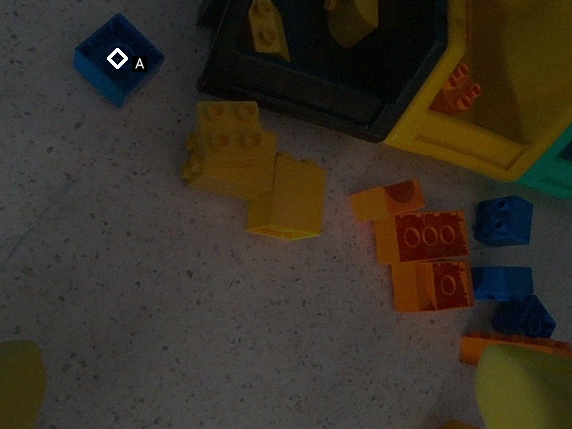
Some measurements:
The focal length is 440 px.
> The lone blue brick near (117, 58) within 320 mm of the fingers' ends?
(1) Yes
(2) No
1
